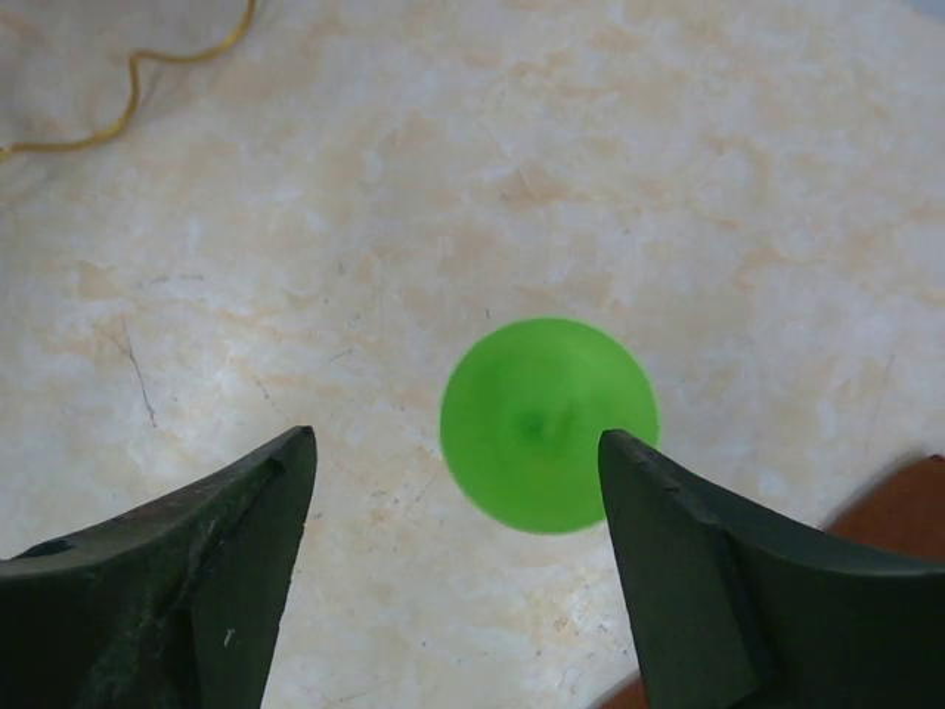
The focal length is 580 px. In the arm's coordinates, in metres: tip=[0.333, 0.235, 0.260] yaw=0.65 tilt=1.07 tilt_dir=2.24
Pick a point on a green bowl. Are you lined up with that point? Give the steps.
Green bowl: pixel (533, 398)
Going straight down, the gripper lands at: (467, 449)
Gap right in the image ≈ 0.025 m
Gap up in the image ≈ 0.019 m
Image right, in the arm's axes = (cos(yaw), sin(yaw)) = (cos(0.65), sin(0.65)) = (0.796, 0.605)
Image up, in the arm's axes = (-sin(yaw), cos(yaw)) = (-0.605, 0.796)
Move = gap right × image right + gap up × image up = 0.025 × (0.796, 0.605) + 0.019 × (-0.605, 0.796) = (0.008, 0.030) m
Goal = tip + move = (0.333, 0.235) + (0.008, 0.030) = (0.341, 0.265) m
Length of the move = √(0.008² + 0.030²) = 0.031 m
Lined up (within 0.02 m)? 0.031 ≥ 0.02, so no
